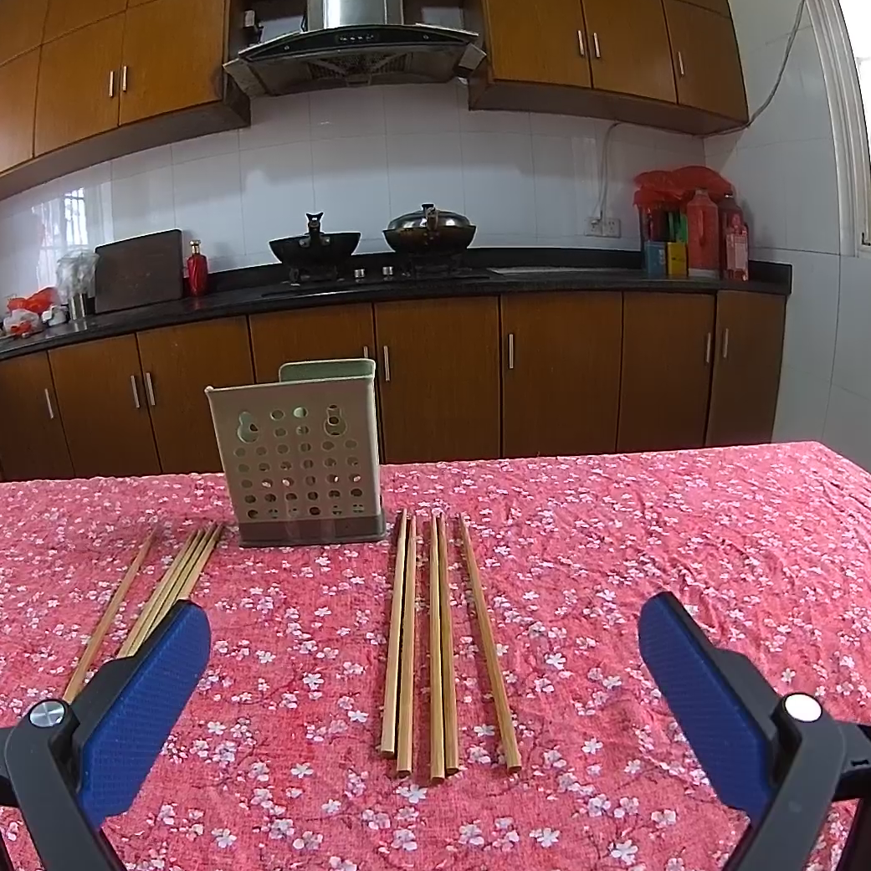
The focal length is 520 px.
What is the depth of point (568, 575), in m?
0.38
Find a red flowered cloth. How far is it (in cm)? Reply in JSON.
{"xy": [720, 580], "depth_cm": 34.6}
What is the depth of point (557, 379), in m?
1.62
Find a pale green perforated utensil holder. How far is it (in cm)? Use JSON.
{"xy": [302, 462], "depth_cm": 40.6}
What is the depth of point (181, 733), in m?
0.24
